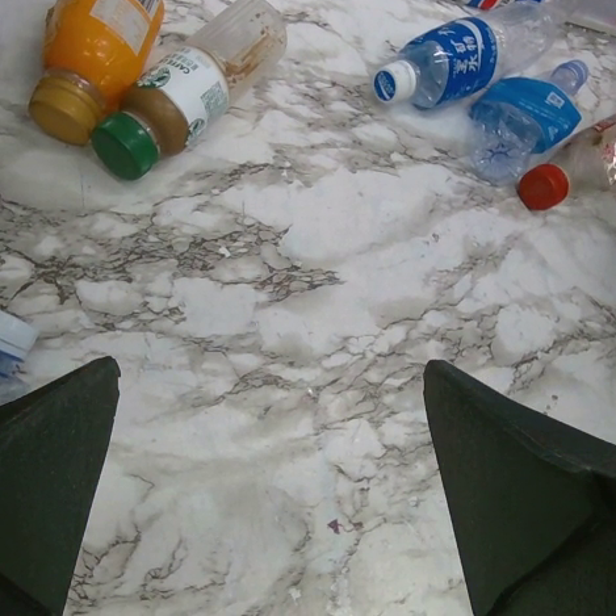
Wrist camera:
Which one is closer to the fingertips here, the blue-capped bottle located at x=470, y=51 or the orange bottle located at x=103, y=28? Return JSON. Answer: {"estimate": "orange bottle"}
